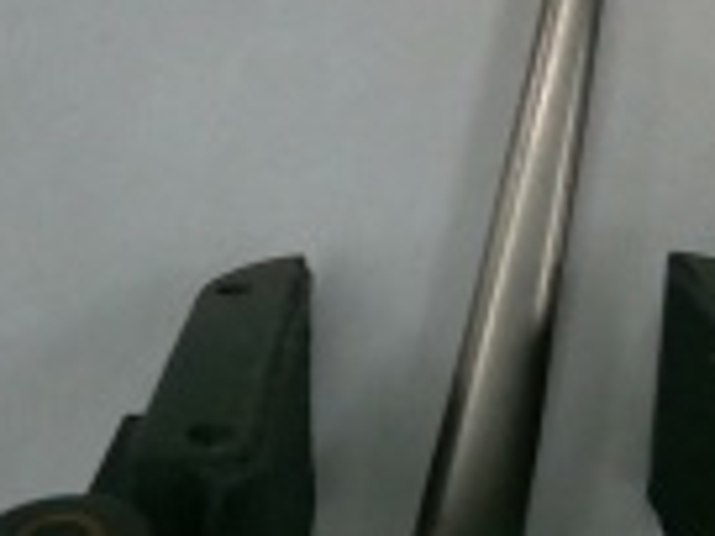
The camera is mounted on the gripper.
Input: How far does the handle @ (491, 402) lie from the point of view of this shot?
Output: 109mm
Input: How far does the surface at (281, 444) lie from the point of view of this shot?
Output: 77mm
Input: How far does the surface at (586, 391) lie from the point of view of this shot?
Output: 105mm
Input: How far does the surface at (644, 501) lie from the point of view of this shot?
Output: 108mm
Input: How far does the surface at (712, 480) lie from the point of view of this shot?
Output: 85mm
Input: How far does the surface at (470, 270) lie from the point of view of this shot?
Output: 112mm
